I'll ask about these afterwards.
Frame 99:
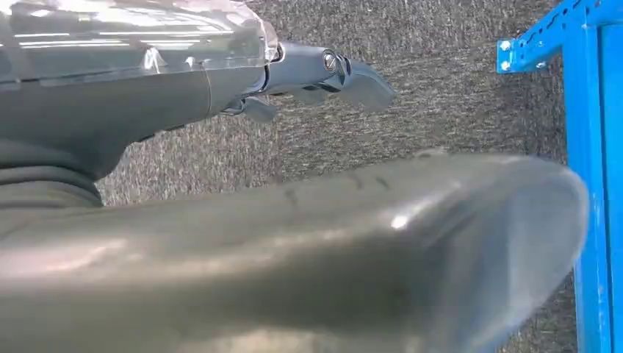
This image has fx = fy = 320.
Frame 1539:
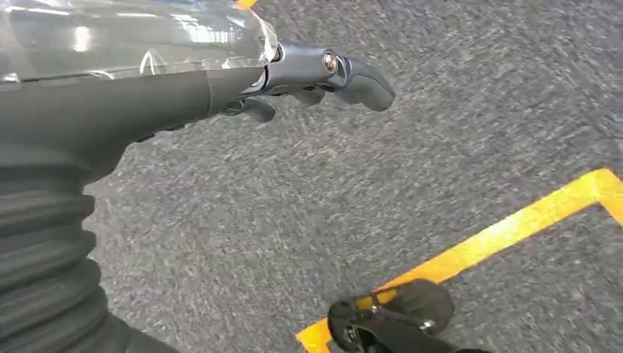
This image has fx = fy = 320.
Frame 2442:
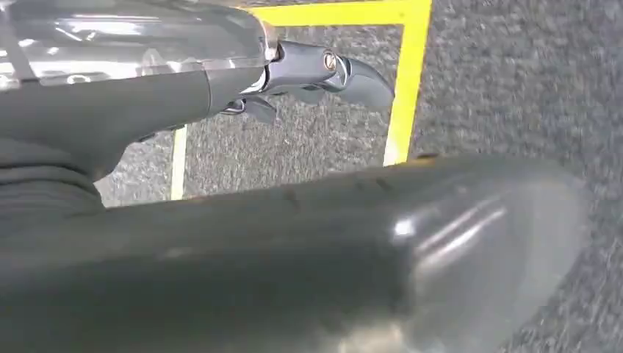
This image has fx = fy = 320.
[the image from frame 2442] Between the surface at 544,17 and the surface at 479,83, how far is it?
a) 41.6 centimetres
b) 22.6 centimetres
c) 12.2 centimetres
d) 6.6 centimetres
c
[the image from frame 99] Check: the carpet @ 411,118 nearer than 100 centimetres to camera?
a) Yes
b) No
a
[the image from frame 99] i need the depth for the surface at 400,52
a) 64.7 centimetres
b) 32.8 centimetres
a
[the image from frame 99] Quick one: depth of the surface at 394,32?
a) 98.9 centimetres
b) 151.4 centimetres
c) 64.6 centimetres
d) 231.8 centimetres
c
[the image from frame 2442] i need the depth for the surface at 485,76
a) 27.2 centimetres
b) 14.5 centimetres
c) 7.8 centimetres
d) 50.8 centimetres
d
